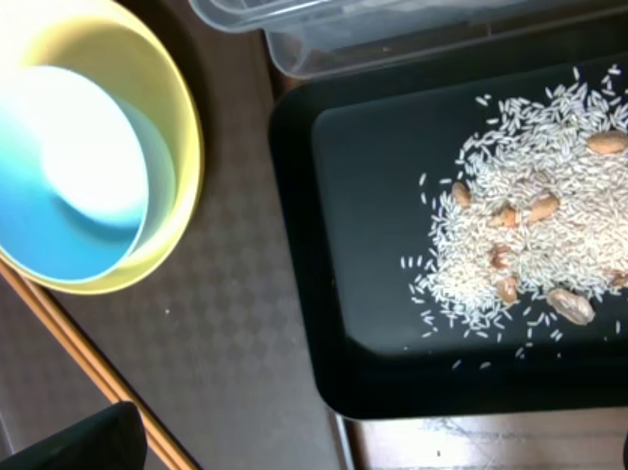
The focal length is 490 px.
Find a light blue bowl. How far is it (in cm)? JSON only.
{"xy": [57, 182], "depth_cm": 31.9}
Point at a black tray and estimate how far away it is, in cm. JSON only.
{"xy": [368, 128], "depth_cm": 28.1}
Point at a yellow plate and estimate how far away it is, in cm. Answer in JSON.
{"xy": [84, 36], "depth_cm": 29.8}
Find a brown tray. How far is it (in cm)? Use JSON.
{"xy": [197, 332], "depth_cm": 33.0}
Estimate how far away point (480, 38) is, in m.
0.258
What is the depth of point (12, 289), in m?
0.351
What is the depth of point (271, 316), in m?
0.316
